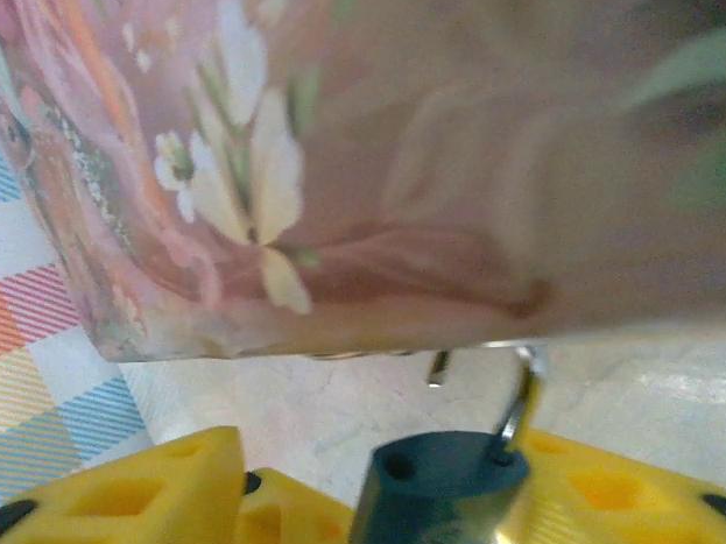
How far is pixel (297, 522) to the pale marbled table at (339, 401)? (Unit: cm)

13.1 centimeters

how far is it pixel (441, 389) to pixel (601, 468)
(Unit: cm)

9.9 centimeters

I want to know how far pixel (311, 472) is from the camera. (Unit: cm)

27.5 centimeters

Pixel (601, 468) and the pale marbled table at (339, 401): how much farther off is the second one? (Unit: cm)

15.1 centimeters

